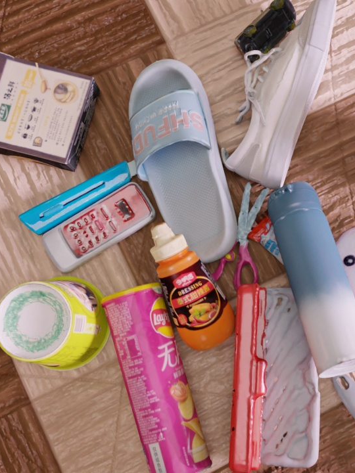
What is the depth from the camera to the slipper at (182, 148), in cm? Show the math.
Edges: (156, 60), (204, 263)
Physical size across the line of sight: about 24.2 cm
Size in the image = sqrt((204 - 156)^2 + (263 - 60)^2) = 209 px
Focal length: about 600 px
Distance from the camera = focal length * physical size / size in the image = 600 * 24.2 / 209 = 69.5 cm
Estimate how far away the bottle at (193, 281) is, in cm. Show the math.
Edges: (154, 225), (218, 344)
Physical size across the line of sight: about 15.2 cm
Size in the image = sqrt((218 - 154)^2 + (344 - 225)^2) = 135 px
Distance from the camera = focal length * physical size / size in the image = 600 * 15.2 / 135 = 67.6 cm
